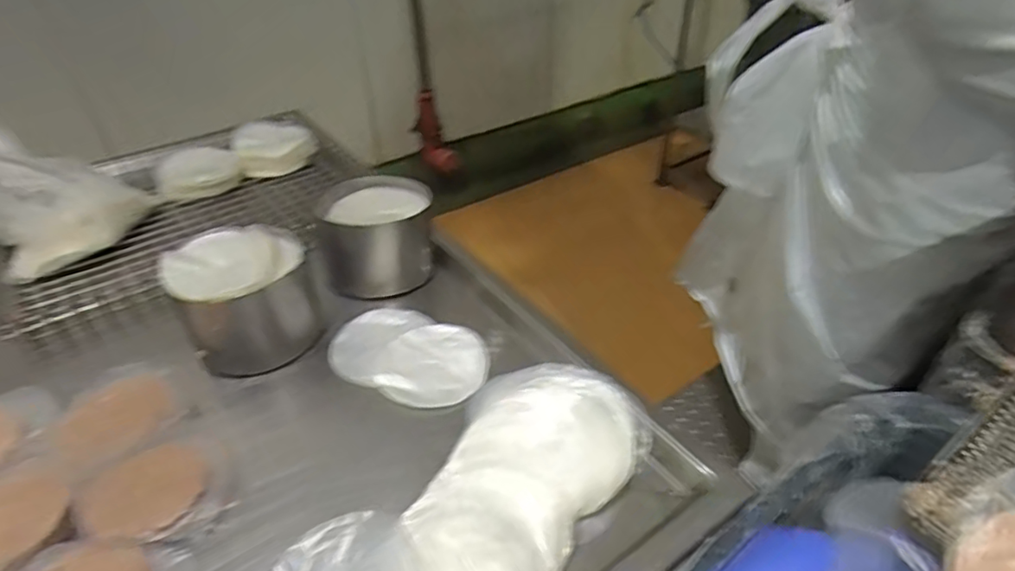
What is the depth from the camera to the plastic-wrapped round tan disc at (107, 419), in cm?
56.8
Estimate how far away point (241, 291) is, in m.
0.601
